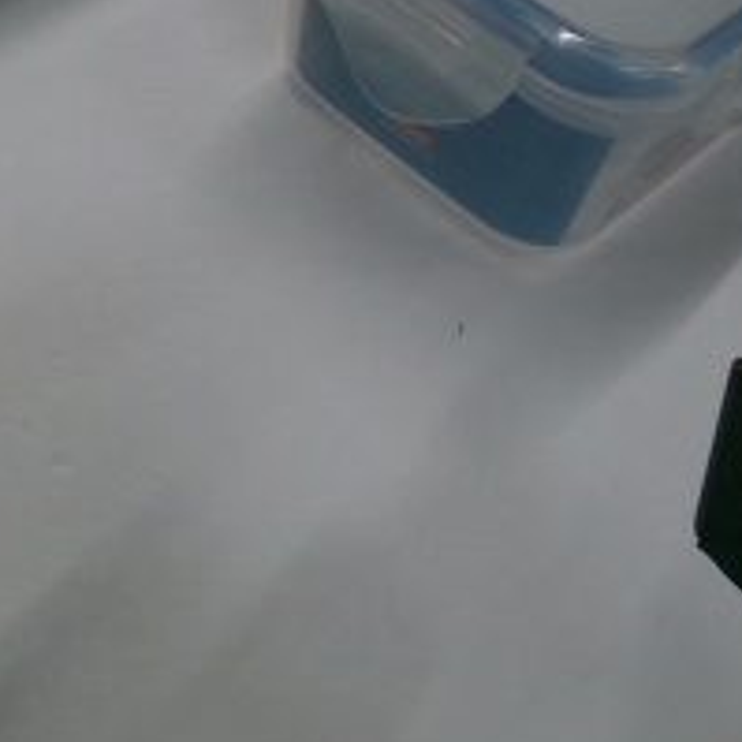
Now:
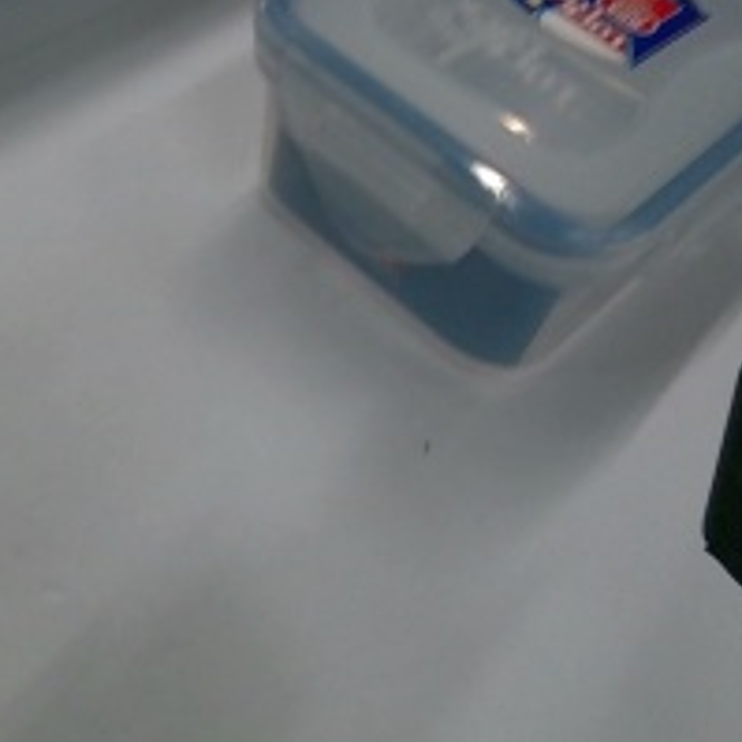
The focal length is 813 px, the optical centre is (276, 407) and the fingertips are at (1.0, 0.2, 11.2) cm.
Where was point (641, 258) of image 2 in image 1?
[700, 102]
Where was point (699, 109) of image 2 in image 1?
out of view
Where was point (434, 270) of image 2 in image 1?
[469, 128]
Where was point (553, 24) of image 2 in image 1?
out of view
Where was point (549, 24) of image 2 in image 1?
out of view
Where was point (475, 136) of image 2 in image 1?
out of view
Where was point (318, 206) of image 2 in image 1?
[347, 78]
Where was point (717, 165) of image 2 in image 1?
out of view
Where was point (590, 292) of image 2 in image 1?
[644, 151]
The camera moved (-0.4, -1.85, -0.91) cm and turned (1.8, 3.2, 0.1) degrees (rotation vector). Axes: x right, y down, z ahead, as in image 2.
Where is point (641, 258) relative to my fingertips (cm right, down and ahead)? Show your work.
Match in image 1: (700, 102)
Lens distortion: small
Corrected for the turn = (700, 102) rotated by (-1.8, -3.2, -0.1) degrees = (639, 138)
Disparity in y = 138 − 258 = -120 px
Pixels from centre = 138 − 407 = -269 px
Depth = (focal length × move down − pixels from centre × move ahead) / disparity = (813 × (-1.85) − (-269) × (-0.91)) / (-120) = (-1504.05 − 244.79) / (-120) = -1748.84 / (-120) = 14.6 cm
Right of the camera = (x − centre x) × depth / focal length = (641 − 276) × 14.6 / 813 = 6.6 cm
Down from the camera = (y − centre y) × depth / focal length = (258 − 407) × 14.6 / 813 = -2.7 cm
From the fingertips = (right, down, depth) − fingertips = (6.6, -2.7, 14.6) − (1.0, 0.2, 11.2) = (5.6, -2.9, 3.4) cm
Would closing now pinch that exact spot? no
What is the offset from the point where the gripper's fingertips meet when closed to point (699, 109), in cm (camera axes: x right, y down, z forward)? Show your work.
Match in image 1: out of view, so can't triangulate
Depth by eye ≈ 15.2 cm
Right of the camera = (x − centre x) × depth / focal length = (699 − 276) × 15.2 / 813 = 7.9 cm
Down from the camera = (y − centre y) × depth / focal length = (109 − 407) × 15.2 / 813 = -5.6 cm
From the fingertips = (right, down, depth) − fingertips = (7.9, -5.6, 15.2) − (1.0, 0.2, 11.2) = (6.9, -5.8, 4.0) cm
Would closing now pinch that exact spot? no
